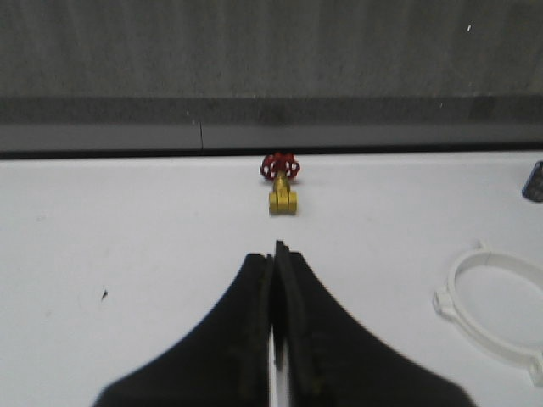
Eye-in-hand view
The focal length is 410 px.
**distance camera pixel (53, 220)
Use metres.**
0.499m

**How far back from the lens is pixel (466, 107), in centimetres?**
57.1cm

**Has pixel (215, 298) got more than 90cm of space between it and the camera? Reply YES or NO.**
NO

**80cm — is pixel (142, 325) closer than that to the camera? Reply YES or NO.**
YES

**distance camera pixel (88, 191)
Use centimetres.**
54.2cm

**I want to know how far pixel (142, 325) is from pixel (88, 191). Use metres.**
0.226m

